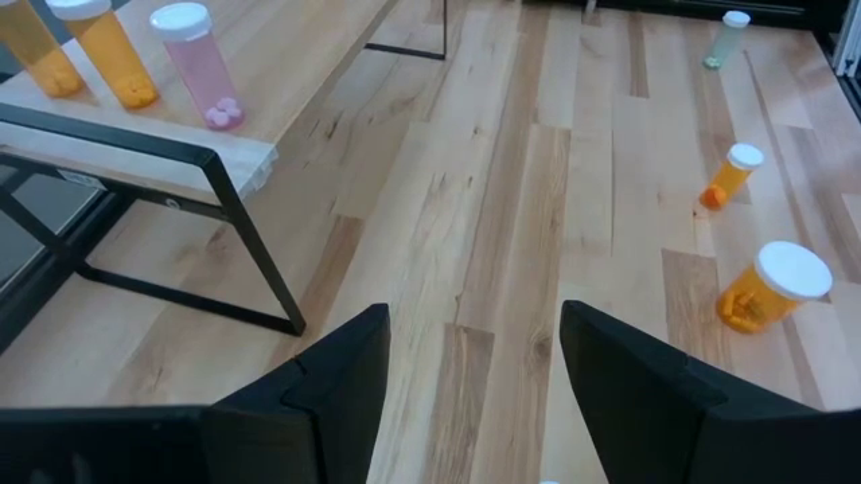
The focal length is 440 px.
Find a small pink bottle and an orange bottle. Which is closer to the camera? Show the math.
Small pink bottle: pixel (180, 20), depth ~ 20.7 cm
Orange bottle: pixel (745, 156), depth ~ 37.1 cm
Comparison: 20.7 < 37.1
Closer: small pink bottle
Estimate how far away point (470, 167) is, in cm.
44.6
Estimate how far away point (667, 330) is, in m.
0.34
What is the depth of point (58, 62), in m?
0.26
